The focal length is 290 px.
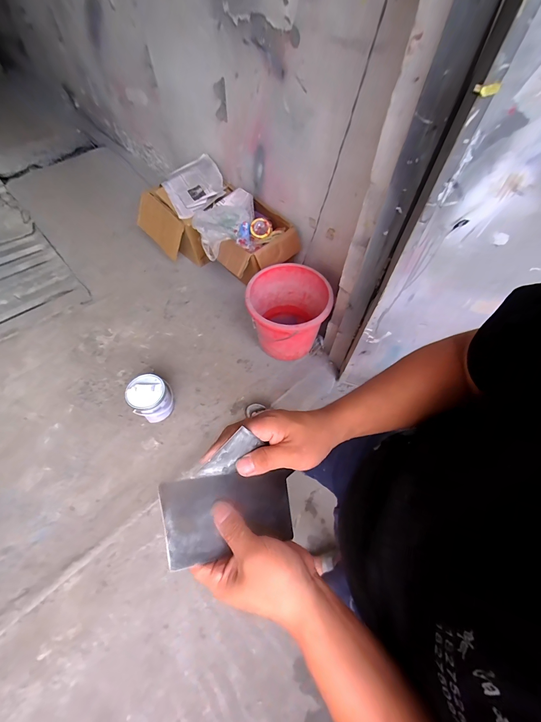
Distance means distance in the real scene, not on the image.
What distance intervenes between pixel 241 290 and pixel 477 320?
1172 mm

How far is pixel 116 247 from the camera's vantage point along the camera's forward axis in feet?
6.464

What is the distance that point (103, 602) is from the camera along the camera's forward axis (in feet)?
3.162

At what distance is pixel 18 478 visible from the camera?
1176mm

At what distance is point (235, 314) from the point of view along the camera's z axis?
1657mm

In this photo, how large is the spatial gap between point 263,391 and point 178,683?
103.0cm

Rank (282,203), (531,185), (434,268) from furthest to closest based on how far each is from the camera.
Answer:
(282,203) → (434,268) → (531,185)

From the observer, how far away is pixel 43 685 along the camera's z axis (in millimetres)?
867

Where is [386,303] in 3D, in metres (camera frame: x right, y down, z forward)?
(0.361, -0.179, 0.920)

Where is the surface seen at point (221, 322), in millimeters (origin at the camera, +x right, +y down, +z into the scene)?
(-270, -215, 1628)

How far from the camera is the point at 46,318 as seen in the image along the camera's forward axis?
1685 mm

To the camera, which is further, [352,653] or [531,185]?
[531,185]

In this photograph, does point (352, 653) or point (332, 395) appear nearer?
point (352, 653)

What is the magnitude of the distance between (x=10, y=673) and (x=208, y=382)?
1.102 m

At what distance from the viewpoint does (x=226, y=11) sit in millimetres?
1174

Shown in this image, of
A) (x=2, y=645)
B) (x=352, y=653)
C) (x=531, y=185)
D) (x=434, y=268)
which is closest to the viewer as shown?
(x=352, y=653)

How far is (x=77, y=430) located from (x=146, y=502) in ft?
1.497

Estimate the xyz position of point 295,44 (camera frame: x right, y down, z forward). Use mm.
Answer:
(89, -1105, 1029)

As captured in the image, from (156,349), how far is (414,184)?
1.284m

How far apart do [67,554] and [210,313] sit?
118.4 centimetres

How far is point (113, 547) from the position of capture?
1060 millimetres

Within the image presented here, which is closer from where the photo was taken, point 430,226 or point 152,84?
point 430,226

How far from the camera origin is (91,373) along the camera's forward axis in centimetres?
143.9
